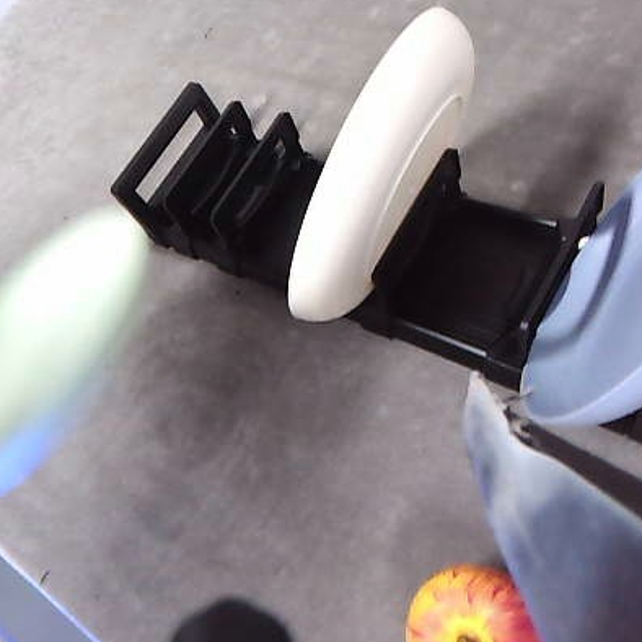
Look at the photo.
1. Does the apple lie left or right of the jaws? Answer in a sentence.
Relative to my fingers, the apple is on my right.
2. What up/down adjustment of the end effector, in its own frame, centers it on the apple (inches)? Answer in a sentence.
The TCP, moving up or down in the tool frame to center on the apple, needs to go 8.0 inches down.
3. remaining gripper advance to the apple (inches)? Answer in a sentence.
Depth-wise, along the approach, the apple lies in front of the fingers by 5.8 inches.
